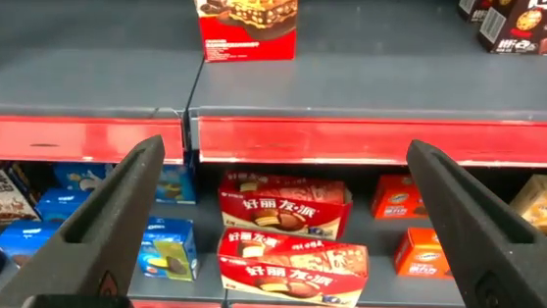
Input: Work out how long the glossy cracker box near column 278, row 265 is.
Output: 227 mm
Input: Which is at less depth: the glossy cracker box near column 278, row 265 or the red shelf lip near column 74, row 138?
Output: the red shelf lip
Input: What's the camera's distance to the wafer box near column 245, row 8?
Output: 303 mm
